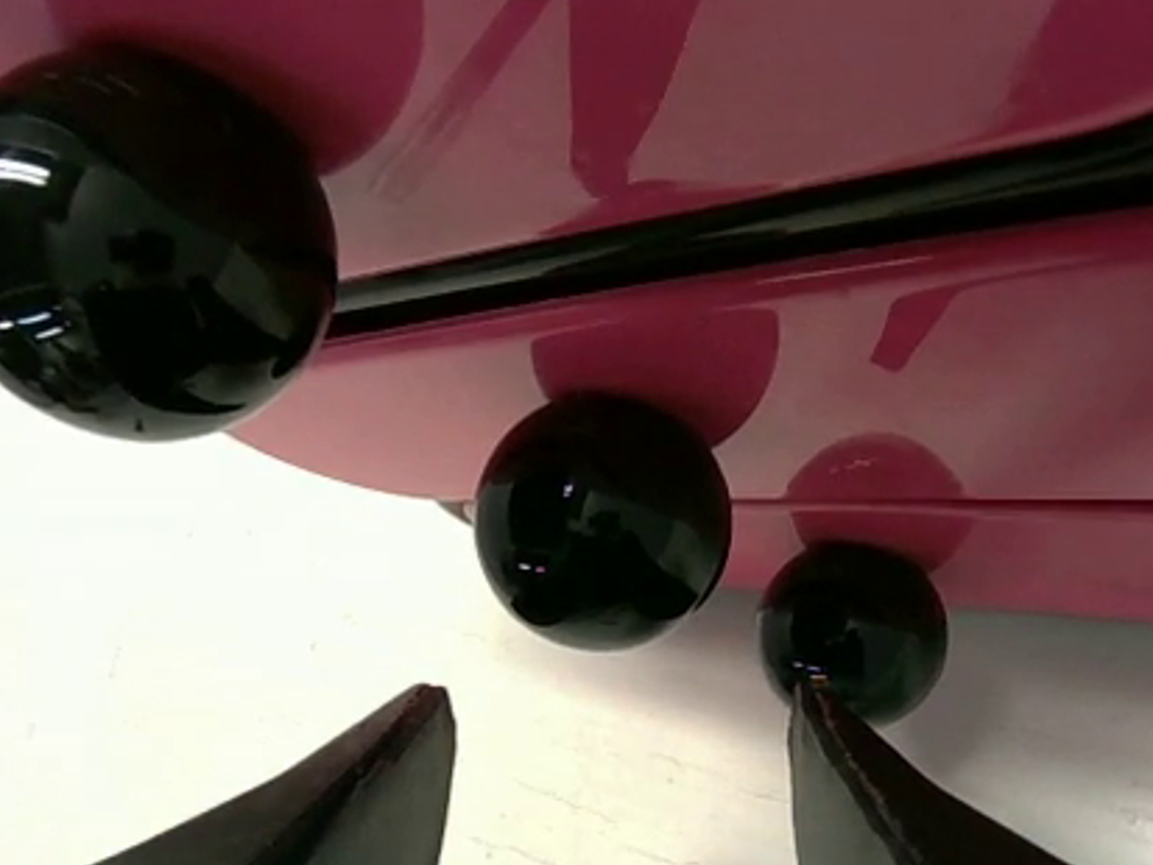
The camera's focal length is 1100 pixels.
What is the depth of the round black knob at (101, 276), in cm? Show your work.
True size: about 2.9 cm
Endpoints: (12, 389), (244, 99)
Size in pixels = sqrt((244 - 12)^2 + (389 - 99)^2) = 371 px
Distance from the camera = focal length * true size / size in pixels = 1100 * 2.9 / 371 = 8.6 cm
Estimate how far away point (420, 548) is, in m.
0.314
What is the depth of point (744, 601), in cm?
23.3
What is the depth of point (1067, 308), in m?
0.085
